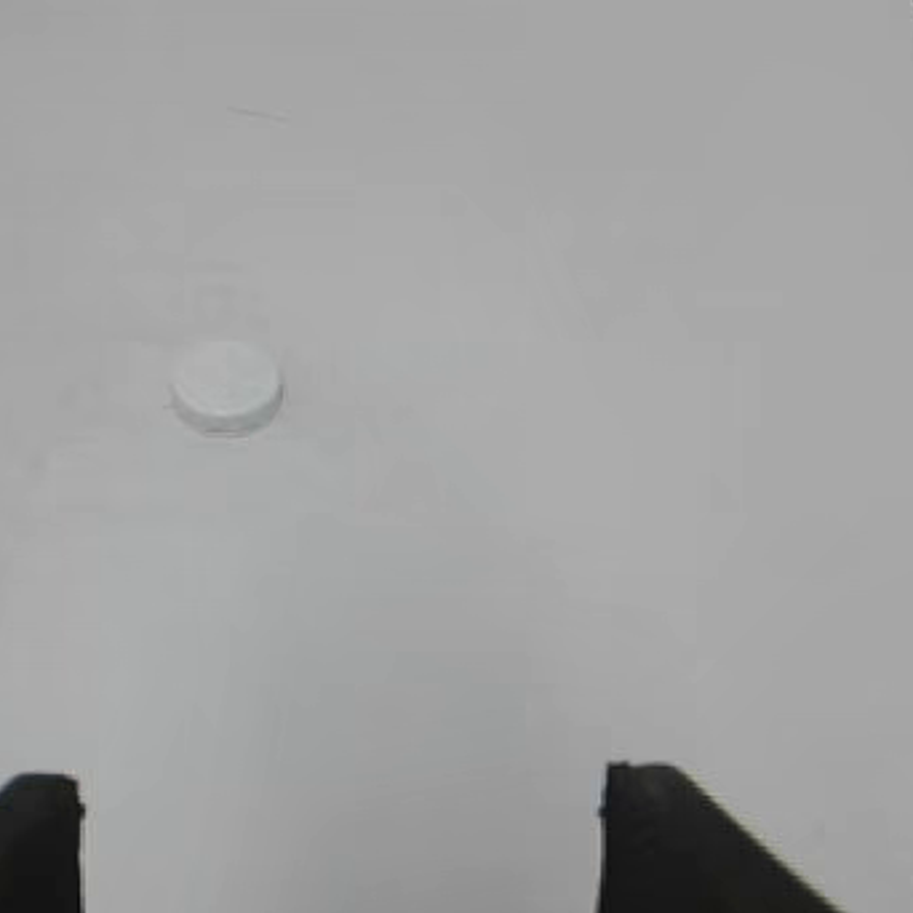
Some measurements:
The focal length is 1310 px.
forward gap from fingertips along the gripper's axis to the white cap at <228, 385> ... 14.6 inches
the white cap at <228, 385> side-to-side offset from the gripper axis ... 1.5 inches left
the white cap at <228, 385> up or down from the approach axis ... down
